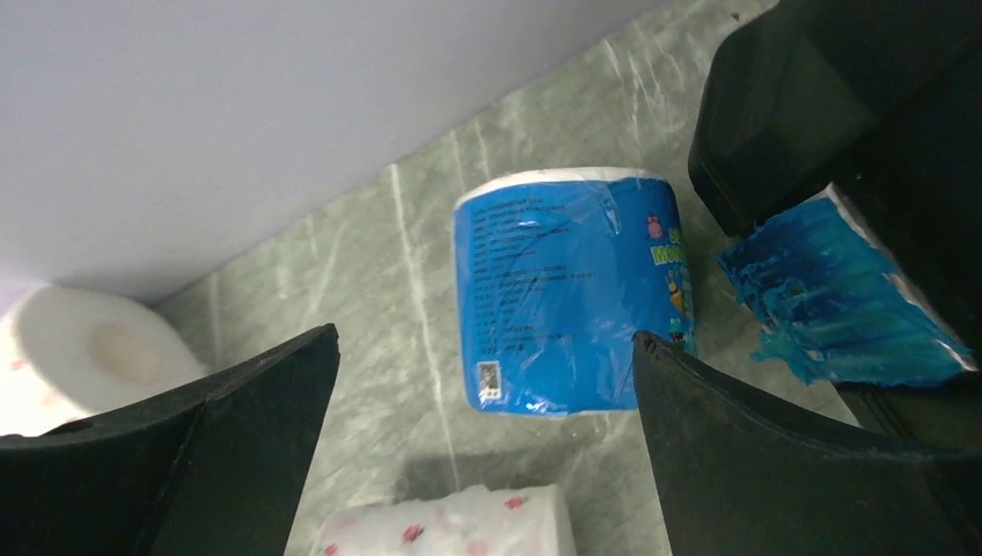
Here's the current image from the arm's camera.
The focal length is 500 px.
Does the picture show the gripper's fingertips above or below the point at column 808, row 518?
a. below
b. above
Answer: b
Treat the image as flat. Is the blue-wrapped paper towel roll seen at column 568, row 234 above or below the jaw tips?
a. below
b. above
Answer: b
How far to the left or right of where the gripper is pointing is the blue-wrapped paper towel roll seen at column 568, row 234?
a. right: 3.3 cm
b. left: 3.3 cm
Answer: a
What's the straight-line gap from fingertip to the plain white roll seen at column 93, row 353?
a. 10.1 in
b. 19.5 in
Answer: a
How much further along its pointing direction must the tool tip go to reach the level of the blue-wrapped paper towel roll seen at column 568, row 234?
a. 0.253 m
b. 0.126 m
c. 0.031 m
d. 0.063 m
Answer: d
